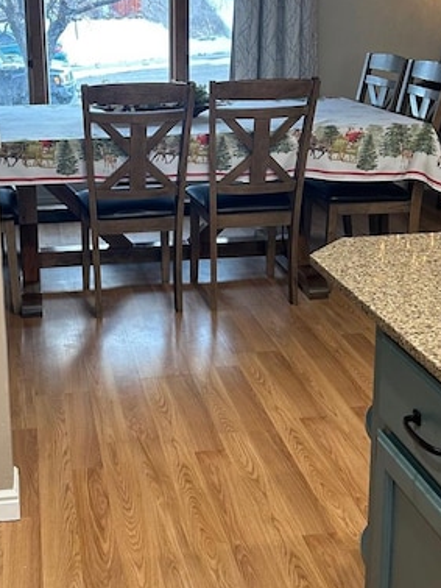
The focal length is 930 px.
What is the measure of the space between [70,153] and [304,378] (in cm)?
129

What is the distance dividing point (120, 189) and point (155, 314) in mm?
575

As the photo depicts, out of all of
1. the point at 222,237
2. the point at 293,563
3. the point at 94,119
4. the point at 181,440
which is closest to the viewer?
the point at 293,563

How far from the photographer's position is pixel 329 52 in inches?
232

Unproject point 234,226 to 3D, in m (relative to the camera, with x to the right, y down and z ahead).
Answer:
(0.06, -0.29, 3.93)

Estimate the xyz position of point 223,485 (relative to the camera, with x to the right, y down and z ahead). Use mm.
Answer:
(5, 543, 2701)

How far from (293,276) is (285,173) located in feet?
1.50

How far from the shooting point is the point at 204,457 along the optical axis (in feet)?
9.34

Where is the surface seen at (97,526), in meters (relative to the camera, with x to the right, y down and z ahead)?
(-0.33, 0.61, 2.50)

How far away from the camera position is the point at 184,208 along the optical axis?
4.00 m

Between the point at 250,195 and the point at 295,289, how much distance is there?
45 cm

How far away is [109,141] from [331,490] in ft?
5.67

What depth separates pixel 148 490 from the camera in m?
2.67

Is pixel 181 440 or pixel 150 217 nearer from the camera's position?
pixel 181 440

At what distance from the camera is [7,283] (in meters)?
4.34

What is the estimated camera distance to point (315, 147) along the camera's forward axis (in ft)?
13.0

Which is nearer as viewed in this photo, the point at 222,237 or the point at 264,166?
the point at 264,166

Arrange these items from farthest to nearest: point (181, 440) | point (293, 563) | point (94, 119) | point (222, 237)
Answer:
point (222, 237)
point (94, 119)
point (181, 440)
point (293, 563)

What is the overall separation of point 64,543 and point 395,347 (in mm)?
1289

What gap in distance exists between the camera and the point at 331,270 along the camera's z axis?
1642mm

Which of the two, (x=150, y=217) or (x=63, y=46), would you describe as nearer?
(x=150, y=217)

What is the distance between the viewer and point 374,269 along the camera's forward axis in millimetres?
1640

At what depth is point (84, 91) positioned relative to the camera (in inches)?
138
